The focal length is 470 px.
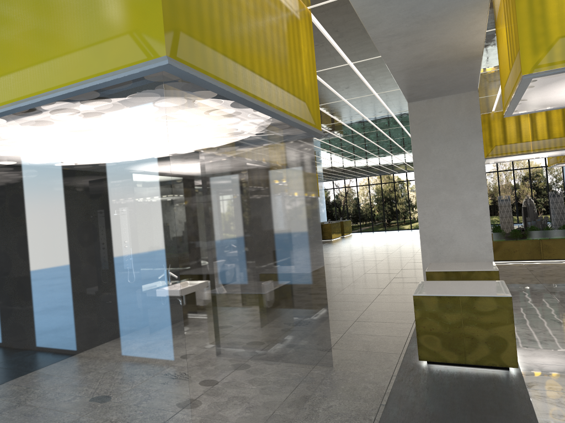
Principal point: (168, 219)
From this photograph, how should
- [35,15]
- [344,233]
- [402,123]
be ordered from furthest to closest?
[344,233] > [402,123] > [35,15]

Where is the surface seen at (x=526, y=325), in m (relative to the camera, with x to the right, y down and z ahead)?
(7.15, 2.13, 9.41)

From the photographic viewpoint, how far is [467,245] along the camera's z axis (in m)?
12.2

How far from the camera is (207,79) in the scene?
428 centimetres

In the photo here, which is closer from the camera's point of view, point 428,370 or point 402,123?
point 428,370

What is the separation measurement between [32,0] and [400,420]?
6.24 meters

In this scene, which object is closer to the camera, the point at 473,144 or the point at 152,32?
the point at 152,32

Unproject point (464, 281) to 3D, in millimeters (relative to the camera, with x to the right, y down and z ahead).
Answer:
(5234, 1117, 8327)

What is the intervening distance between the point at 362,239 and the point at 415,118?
28.7 m

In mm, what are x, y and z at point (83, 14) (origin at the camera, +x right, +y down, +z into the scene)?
(-748, -1827, 4208)

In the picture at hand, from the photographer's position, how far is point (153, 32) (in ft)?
12.5

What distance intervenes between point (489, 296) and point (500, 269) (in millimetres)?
12418

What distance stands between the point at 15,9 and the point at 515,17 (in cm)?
643

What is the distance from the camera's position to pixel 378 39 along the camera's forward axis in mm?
7811

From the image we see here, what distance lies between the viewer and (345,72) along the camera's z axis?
11.3 meters

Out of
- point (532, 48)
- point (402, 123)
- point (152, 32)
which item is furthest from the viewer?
point (402, 123)

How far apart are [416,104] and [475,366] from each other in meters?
7.96

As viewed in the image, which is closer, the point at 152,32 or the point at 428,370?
the point at 152,32

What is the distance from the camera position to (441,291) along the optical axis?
7.58 meters

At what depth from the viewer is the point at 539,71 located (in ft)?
20.0

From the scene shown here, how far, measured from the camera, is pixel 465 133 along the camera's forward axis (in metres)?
12.2

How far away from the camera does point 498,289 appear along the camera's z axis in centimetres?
738

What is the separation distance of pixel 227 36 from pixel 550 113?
60.8 feet
